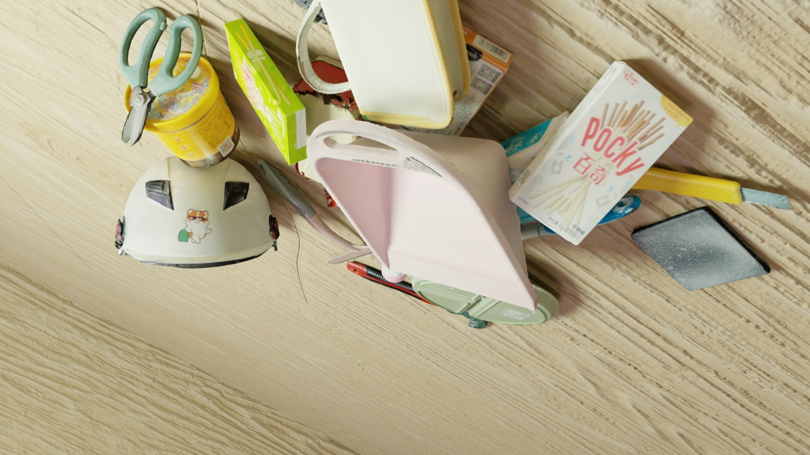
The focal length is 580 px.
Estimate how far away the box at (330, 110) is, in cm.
70.4
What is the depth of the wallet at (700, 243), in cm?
66.5
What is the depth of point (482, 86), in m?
0.598
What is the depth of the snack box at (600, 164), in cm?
54.2
